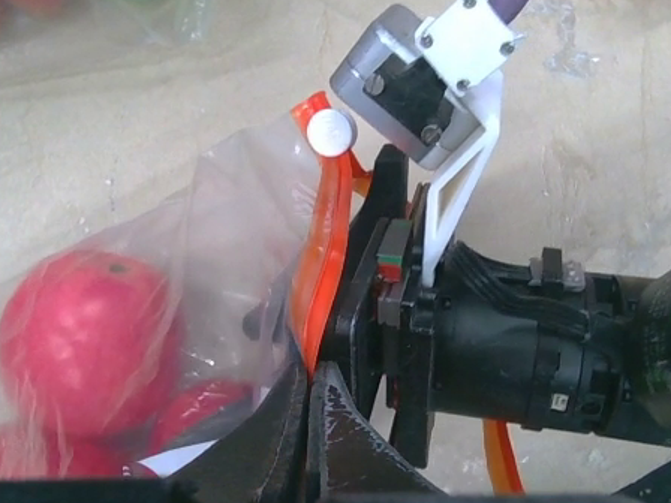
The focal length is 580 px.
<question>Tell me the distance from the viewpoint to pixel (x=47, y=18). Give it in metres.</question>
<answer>0.31 metres</answer>
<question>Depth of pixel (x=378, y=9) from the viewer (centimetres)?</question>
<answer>35 centimetres</answer>
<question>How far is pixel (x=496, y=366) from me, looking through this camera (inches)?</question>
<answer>7 inches</answer>
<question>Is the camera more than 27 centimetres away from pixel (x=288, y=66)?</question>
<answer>yes</answer>
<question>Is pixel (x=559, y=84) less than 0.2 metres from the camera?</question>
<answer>no</answer>
